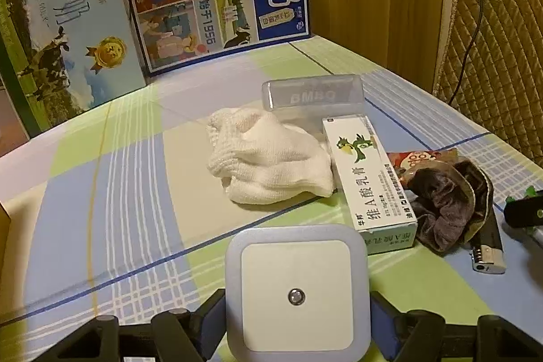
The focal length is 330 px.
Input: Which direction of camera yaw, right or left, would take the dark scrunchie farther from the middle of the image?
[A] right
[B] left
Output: [B]
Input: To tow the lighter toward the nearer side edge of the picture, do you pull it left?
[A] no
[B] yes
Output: [A]
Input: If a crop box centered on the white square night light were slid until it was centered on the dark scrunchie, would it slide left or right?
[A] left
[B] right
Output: [B]
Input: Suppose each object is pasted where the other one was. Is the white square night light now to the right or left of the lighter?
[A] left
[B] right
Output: [B]
